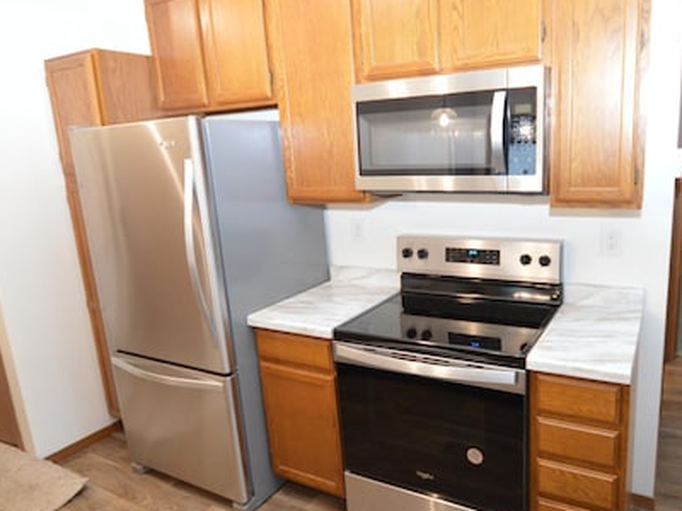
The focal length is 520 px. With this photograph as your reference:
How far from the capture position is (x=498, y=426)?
166 cm

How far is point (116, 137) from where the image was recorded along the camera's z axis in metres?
2.27

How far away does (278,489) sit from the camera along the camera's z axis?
251 cm

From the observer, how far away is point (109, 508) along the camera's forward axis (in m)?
2.55

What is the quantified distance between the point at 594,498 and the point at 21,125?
10.0ft

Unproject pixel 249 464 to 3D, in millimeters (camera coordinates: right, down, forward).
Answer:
(-392, 926, 2344)

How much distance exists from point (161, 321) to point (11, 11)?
1.74 m

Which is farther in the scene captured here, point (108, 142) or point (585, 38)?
point (108, 142)

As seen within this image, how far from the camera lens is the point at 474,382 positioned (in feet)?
5.42

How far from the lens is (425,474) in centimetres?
189

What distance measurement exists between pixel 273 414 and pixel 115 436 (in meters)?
1.40

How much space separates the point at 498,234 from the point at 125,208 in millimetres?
1621

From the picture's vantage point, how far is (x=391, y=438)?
1938mm

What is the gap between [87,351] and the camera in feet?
10.3

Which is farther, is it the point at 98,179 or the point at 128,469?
the point at 128,469

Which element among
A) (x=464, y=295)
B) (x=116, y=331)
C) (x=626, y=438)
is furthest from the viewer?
(x=116, y=331)

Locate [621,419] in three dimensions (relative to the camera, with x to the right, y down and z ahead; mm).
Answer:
(841, 493, 1450)

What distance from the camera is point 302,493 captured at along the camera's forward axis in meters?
2.48

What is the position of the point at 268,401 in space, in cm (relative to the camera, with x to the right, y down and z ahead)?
(-31, 64, 233)

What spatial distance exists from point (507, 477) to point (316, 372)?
0.83 m

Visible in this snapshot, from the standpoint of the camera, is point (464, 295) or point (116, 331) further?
point (116, 331)

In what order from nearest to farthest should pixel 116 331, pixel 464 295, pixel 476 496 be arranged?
pixel 476 496 → pixel 464 295 → pixel 116 331

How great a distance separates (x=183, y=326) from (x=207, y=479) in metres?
0.74
